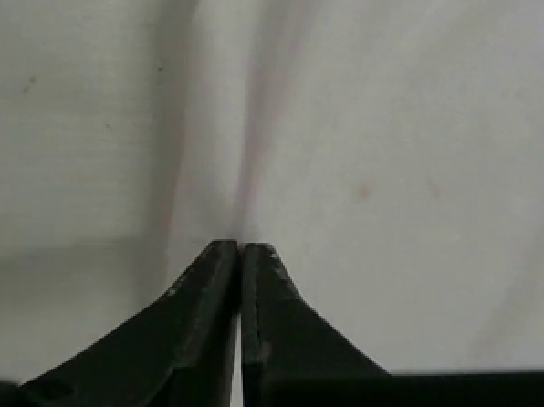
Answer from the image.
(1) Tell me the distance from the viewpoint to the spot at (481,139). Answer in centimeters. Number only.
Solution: 20.5
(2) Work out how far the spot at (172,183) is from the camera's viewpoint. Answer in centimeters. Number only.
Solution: 17.9
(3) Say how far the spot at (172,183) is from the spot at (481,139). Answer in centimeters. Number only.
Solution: 9.0
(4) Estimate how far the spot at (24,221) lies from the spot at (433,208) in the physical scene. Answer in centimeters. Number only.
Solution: 11.2
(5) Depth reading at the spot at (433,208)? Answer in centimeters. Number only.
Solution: 20.5
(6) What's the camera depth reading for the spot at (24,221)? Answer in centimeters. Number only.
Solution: 17.0
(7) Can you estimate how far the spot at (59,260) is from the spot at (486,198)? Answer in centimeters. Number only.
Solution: 12.2
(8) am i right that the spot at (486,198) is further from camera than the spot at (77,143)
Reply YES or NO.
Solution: YES
